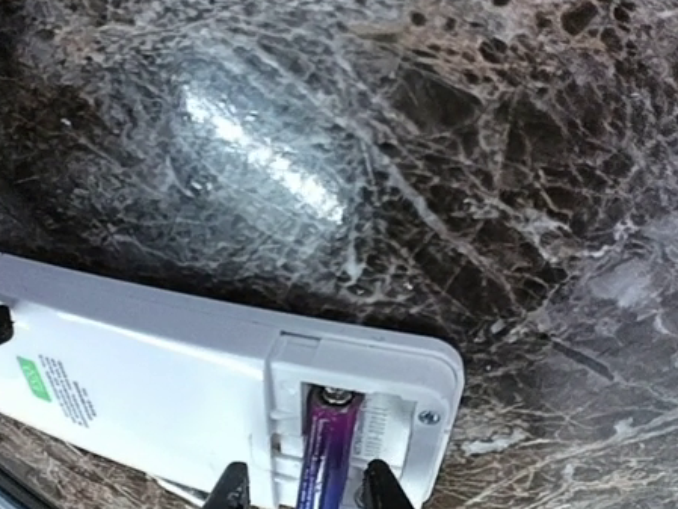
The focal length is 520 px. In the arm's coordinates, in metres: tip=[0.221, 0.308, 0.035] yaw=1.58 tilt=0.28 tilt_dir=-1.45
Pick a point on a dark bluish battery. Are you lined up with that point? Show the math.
Dark bluish battery: pixel (334, 408)
Going straight down, the gripper lands at: (313, 462)
Gap right in the image ≈ 0.003 m
Gap up in the image ≈ 0.014 m
Image right, in the arm's axes = (cos(yaw), sin(yaw)) = (cos(1.58), sin(1.58)) = (-0.009, 1.000)
Image up, in the arm's axes = (-sin(yaw), cos(yaw)) = (-1.000, -0.009)
Move = gap right × image right + gap up × image up = 0.003 × (-0.009, 1.000) + 0.014 × (-1.000, -0.009) = (-0.014, 0.003) m
Goal = tip + move = (0.221, 0.308) + (-0.014, 0.003) = (0.207, 0.311) m
Length of the move = √((-0.014)² + 0.003²) = 0.014 m
Lined up (within 0.02 m)? 0.014 < 0.02, so yes
